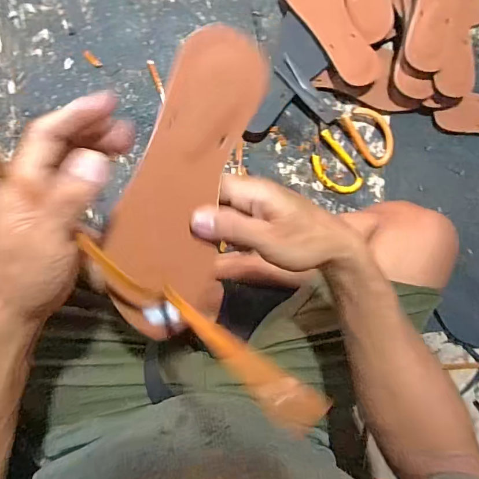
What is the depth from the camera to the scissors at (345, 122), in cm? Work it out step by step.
Edges: (273, 67), (394, 146)
Real size across the view ~ 22.2 cm
Size in pixels = sqrt((394 - 273)**2 + (146 - 67)**2) = 145 px
Focal length ~ 410 px
Distance = focal length * real size / size in pixels = 410 * 22.2 / 145 = 62.8 cm
